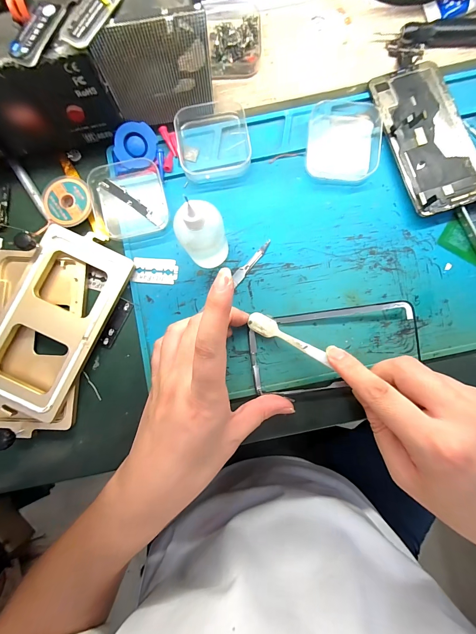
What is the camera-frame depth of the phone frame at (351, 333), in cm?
24.2
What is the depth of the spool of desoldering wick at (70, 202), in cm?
25.1
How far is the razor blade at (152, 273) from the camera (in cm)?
25.3
